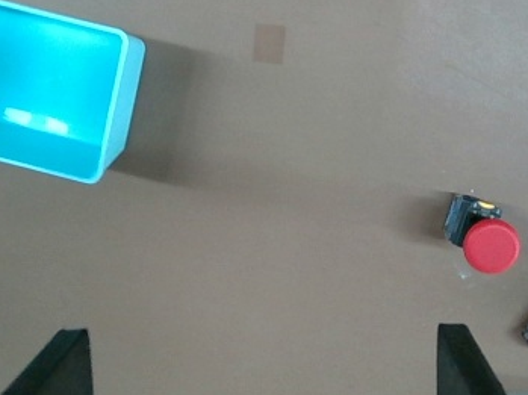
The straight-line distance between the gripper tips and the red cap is 27.0 cm.
